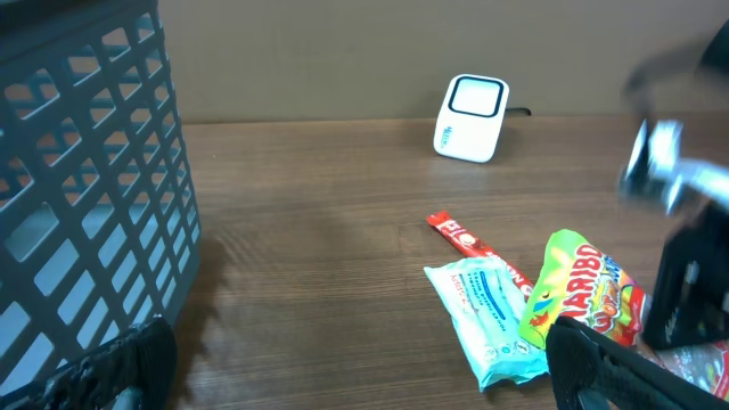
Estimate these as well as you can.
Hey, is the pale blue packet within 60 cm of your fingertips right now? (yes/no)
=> yes
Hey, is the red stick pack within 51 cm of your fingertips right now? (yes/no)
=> yes
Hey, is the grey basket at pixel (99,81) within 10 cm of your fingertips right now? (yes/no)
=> no
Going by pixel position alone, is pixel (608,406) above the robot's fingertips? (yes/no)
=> no
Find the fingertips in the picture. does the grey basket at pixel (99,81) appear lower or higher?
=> higher
